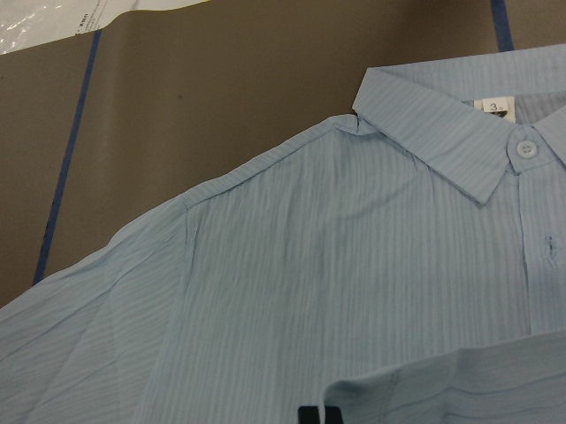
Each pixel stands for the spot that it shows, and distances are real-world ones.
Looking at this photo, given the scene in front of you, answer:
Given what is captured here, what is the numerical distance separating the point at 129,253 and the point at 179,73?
0.591ft

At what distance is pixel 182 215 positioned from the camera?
33.5 centimetres

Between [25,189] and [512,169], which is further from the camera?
[25,189]

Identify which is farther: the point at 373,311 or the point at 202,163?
the point at 202,163

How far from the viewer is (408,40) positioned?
331 millimetres

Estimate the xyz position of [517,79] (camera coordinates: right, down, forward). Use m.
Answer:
(0.165, -0.093, 0.289)

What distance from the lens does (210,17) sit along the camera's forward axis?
16.22 inches

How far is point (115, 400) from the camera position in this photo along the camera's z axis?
296 millimetres

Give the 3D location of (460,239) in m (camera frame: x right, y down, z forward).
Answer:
(0.114, 0.019, 0.264)

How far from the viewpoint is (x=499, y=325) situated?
24.0cm

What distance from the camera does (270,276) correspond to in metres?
0.29

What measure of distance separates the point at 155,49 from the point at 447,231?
0.34 meters

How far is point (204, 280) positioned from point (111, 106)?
0.22 metres

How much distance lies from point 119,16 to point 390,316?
423 millimetres

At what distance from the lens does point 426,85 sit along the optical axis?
0.31 m

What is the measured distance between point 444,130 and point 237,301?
0.19 meters

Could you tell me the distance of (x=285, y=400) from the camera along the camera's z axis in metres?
0.26

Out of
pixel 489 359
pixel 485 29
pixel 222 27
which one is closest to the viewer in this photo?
pixel 489 359

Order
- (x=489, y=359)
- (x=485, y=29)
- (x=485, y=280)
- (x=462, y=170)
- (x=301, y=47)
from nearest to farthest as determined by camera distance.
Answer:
1. (x=489, y=359)
2. (x=485, y=280)
3. (x=462, y=170)
4. (x=485, y=29)
5. (x=301, y=47)

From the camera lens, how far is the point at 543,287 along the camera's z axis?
0.24m

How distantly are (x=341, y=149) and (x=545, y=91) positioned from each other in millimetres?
144

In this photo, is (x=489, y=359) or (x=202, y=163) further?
(x=202, y=163)

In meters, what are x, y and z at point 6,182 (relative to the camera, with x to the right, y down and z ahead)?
(-0.283, -0.029, 0.416)
